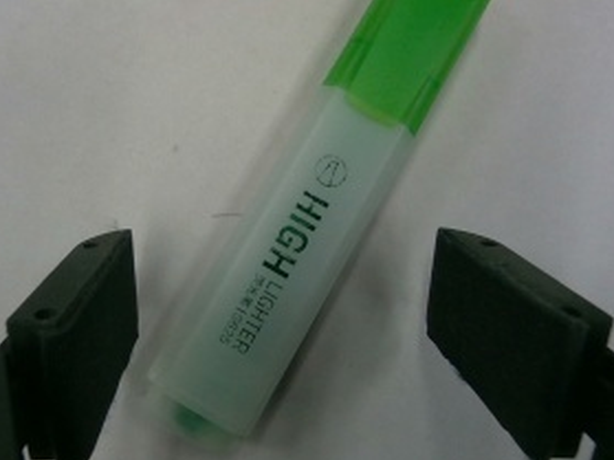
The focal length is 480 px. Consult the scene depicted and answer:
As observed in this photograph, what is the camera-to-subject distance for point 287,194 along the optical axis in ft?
0.338

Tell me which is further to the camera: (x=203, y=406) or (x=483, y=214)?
(x=483, y=214)

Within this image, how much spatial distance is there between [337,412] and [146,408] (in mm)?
45

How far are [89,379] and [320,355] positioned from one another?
60 mm

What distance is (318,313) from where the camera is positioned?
0.381ft

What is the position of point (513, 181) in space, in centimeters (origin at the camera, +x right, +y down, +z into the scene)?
(5.1, -1.2, 12.5)

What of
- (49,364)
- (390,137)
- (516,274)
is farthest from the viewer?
(390,137)

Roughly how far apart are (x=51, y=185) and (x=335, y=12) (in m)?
0.083

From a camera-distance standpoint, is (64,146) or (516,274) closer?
(516,274)

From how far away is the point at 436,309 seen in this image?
100 millimetres

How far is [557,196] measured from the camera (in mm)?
127

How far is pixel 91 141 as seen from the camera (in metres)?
0.111

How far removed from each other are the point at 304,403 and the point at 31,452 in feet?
0.213

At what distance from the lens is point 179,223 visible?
112 mm

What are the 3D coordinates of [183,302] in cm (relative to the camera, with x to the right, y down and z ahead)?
(-2.9, 1.7, 11.1)

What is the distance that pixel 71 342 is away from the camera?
60 mm

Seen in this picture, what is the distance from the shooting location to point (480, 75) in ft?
0.413

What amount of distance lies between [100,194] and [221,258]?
1.37 inches

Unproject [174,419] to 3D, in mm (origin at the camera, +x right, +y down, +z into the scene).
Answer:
(-28, 40, 98)

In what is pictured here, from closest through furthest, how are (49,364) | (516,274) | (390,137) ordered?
(49,364), (516,274), (390,137)

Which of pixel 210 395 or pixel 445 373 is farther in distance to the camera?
pixel 445 373

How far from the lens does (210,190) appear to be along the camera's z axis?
11.4 centimetres

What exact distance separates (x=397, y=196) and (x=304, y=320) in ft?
0.129
